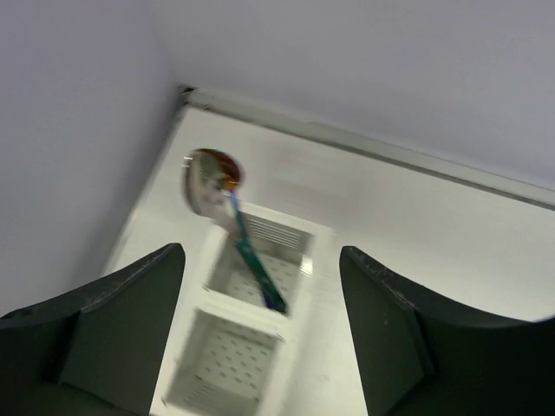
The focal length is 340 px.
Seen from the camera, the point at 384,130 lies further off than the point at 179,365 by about 19 cm.
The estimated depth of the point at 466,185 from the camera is 45 cm.
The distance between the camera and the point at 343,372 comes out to 38 cm.
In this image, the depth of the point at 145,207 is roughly 45 cm.
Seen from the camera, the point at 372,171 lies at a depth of 46 cm.
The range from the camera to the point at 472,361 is 5 cm.
